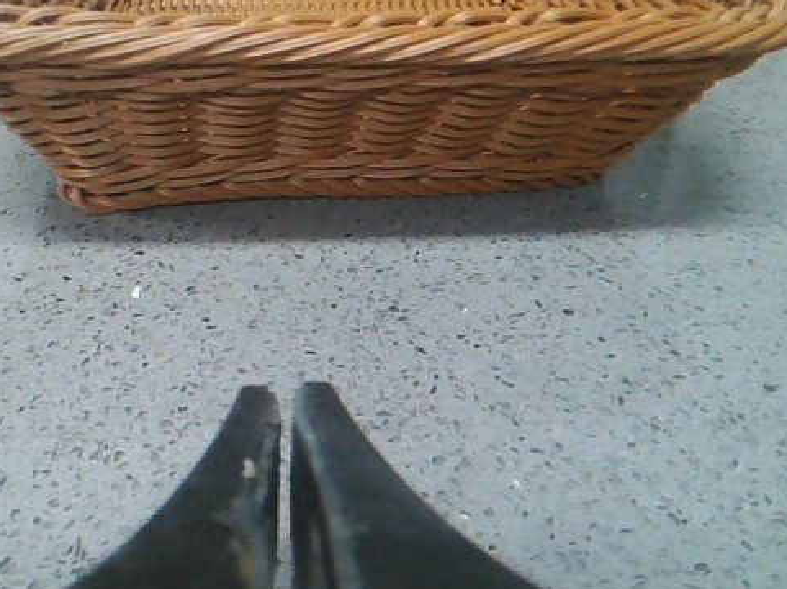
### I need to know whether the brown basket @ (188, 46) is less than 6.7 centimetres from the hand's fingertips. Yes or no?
no

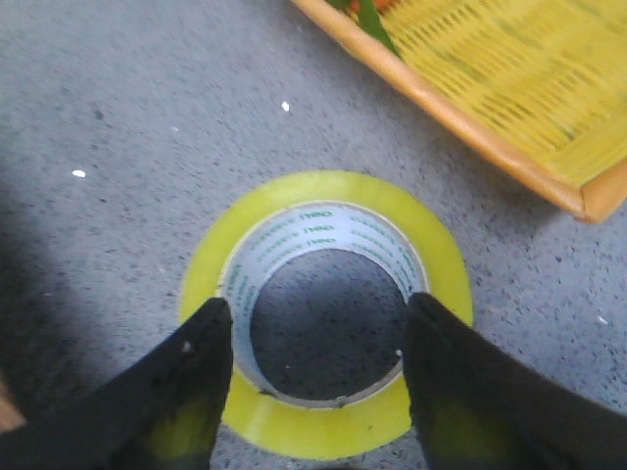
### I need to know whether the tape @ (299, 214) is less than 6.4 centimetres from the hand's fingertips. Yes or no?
no

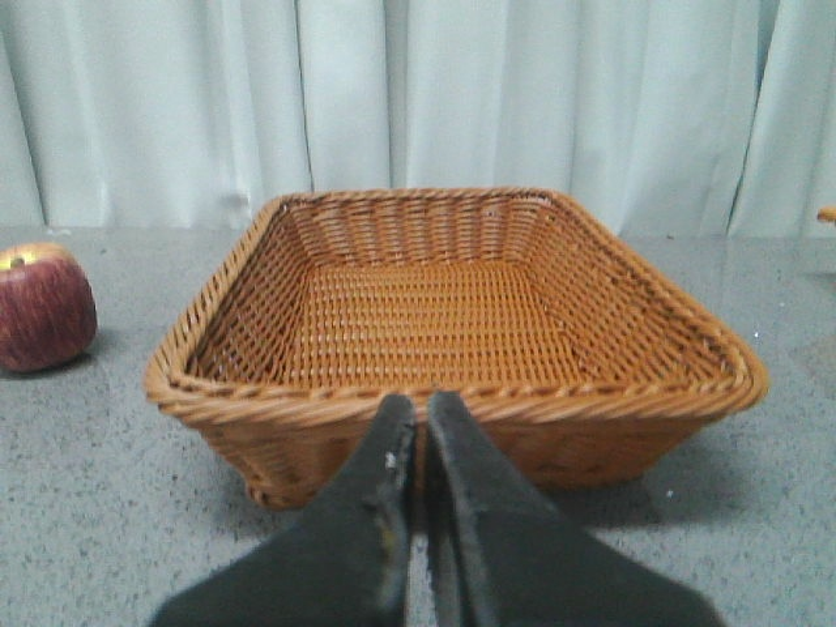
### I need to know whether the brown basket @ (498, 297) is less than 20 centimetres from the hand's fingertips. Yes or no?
no

